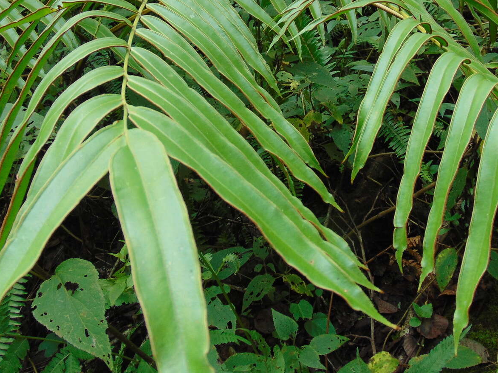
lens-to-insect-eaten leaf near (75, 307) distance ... 477mm.
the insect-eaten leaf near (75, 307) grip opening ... 55mm.
